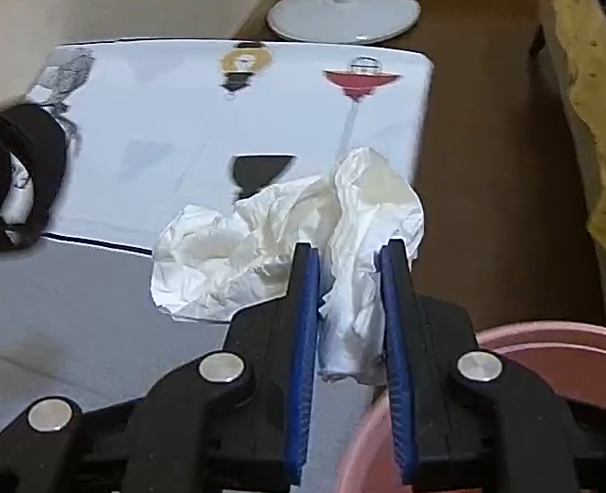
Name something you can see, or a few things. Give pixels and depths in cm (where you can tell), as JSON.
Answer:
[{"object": "black band", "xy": [19, 185]}, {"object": "crumpled white tissue", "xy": [257, 240], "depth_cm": 15.6}, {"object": "pink trash bin", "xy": [586, 349], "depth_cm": 33.2}]

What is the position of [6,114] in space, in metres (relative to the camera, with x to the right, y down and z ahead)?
(-0.112, -0.044, 0.186)

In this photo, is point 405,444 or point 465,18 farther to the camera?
point 465,18

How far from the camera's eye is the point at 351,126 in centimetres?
49.7

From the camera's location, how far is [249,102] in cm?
54.8

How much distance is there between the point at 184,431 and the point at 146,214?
39.9cm

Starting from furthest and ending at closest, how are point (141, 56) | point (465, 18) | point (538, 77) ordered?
point (465, 18), point (538, 77), point (141, 56)

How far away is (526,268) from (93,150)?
25.85 inches

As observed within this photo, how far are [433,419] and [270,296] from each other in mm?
81

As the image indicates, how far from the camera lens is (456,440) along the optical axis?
0.074m

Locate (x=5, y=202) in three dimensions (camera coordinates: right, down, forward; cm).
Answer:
(-11.9, -1.2, 20.1)

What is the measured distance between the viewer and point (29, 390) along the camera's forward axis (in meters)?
0.343

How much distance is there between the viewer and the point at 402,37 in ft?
4.305

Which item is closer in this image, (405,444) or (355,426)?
(405,444)

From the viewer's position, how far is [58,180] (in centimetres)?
20.1

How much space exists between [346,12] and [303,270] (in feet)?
4.447

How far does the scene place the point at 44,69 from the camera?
2.159 feet

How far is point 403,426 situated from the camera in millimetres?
80
